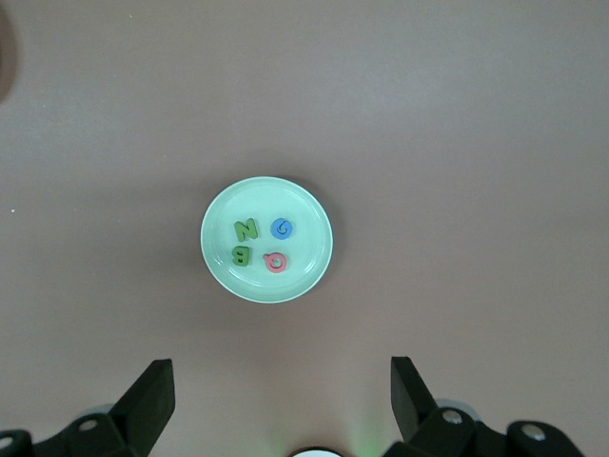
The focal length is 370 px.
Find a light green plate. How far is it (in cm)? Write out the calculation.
Position in the image: (238, 235)
Edges: (201, 240), (332, 240)
Span in pixels = 332 - 201 = 131 px
True span ≈ 19.8 cm
Depth = focal length × true span / span in pixels = 370 × 19.8 / 131 = 55.9 cm
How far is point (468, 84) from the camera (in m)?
0.507
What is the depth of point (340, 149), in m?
0.537
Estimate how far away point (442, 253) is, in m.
0.573
